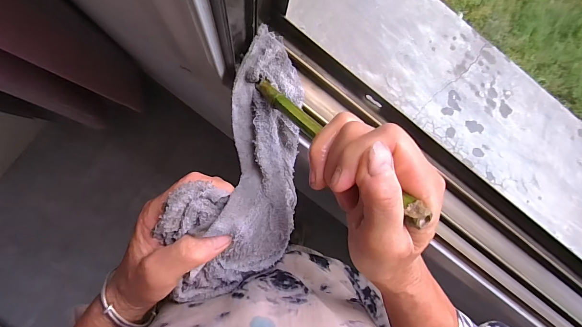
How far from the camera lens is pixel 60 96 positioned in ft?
2.85

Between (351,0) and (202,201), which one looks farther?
(351,0)

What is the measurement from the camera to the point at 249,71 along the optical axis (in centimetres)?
28.7

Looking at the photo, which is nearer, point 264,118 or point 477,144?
point 264,118

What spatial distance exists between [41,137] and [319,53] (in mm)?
1231

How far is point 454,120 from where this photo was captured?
0.34 meters

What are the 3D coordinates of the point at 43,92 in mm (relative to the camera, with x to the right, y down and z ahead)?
(-612, -175, 815)

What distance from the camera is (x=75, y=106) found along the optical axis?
930mm

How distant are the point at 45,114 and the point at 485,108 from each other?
131.3 centimetres

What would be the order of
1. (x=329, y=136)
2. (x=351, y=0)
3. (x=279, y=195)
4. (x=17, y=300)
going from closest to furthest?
(x=329, y=136)
(x=279, y=195)
(x=351, y=0)
(x=17, y=300)

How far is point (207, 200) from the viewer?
24.0 centimetres

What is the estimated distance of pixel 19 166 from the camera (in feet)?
3.79

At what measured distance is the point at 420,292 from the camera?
0.23 metres

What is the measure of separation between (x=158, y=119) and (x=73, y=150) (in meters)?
0.33

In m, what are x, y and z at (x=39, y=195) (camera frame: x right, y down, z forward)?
(-0.904, 0.114, 1.184)

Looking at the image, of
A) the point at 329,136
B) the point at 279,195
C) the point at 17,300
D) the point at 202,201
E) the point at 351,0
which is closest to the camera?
the point at 329,136

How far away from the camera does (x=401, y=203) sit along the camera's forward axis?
0.18 m

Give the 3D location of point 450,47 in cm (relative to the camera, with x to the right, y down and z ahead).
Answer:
(16.7, -12.1, 34.4)

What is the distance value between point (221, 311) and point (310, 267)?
0.499 feet

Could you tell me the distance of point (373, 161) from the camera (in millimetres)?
173

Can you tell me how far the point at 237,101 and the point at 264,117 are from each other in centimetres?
2.7

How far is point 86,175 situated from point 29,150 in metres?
0.20

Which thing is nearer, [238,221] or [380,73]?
[238,221]
